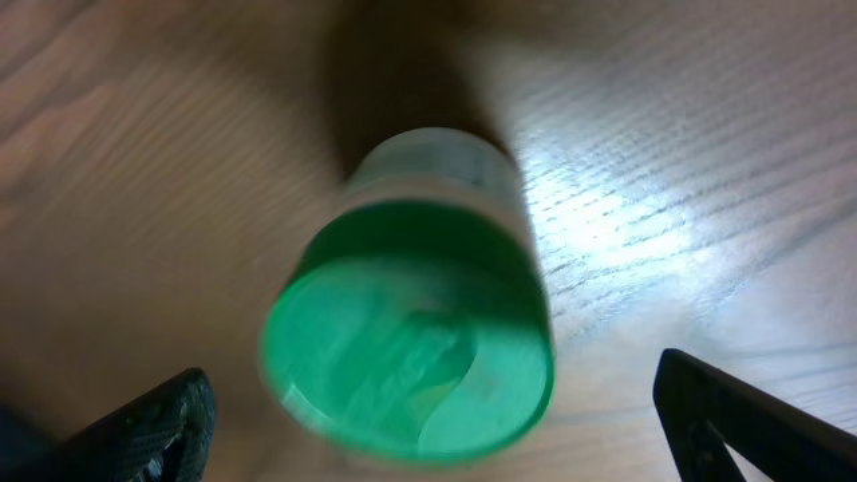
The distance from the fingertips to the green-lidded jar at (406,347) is 1.3cm.
